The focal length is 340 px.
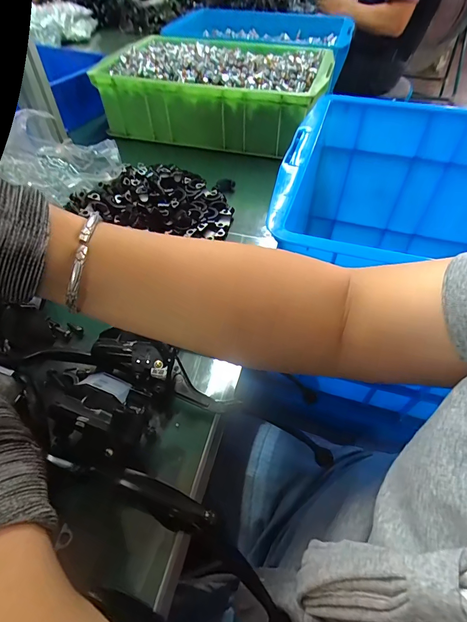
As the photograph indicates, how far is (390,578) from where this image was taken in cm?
14.7

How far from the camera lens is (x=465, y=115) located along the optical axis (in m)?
0.484

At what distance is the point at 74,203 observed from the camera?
1.669ft

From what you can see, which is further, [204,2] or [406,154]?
[204,2]

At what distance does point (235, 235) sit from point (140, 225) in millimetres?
132

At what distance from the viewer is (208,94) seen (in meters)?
0.551

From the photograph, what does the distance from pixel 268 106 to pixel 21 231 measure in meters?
0.490

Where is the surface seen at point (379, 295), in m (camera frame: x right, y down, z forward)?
(0.106, -0.011, 0.250)

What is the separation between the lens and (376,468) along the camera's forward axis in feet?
1.083

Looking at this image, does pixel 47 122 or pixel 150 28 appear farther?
pixel 150 28

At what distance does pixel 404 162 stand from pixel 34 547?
644 millimetres

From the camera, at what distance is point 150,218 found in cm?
47.0

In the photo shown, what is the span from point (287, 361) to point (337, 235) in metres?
0.496

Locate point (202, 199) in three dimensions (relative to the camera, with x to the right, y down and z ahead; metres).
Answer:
(-0.047, -0.168, 0.519)

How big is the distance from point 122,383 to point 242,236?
10.74 inches

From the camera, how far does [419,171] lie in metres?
0.565

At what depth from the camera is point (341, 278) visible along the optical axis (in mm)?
257

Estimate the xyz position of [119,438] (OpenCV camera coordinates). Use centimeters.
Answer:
(-8.7, 9.8, 26.4)

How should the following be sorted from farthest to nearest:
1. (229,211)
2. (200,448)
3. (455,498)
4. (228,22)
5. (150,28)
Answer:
(150,28) → (228,22) → (229,211) → (200,448) → (455,498)

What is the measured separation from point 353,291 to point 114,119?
60.5 centimetres

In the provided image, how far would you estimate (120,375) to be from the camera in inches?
14.01

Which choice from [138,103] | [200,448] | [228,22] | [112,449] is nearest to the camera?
[112,449]

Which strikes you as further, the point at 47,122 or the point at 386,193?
the point at 386,193
